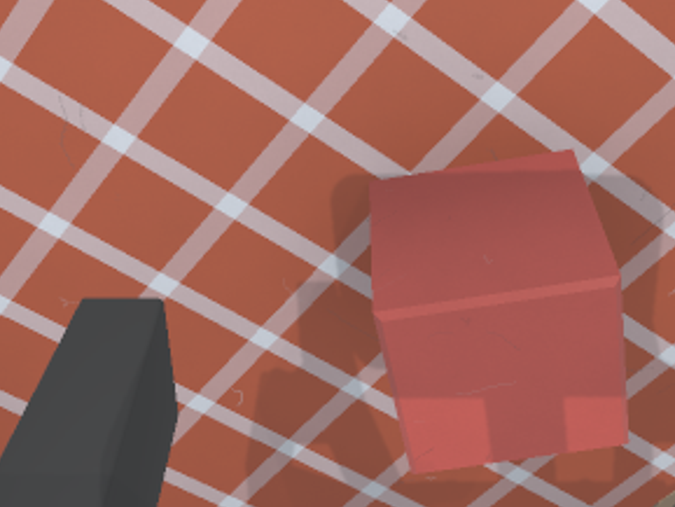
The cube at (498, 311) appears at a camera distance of 0.175 m.
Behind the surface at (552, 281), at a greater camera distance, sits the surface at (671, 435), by 0.093 m.
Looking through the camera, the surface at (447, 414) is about 0.192 m away.
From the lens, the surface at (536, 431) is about 0.195 m away.
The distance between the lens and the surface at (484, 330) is 0.178 m.
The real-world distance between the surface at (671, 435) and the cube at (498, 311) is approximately 0.120 m.
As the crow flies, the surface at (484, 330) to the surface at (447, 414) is 0.024 m.
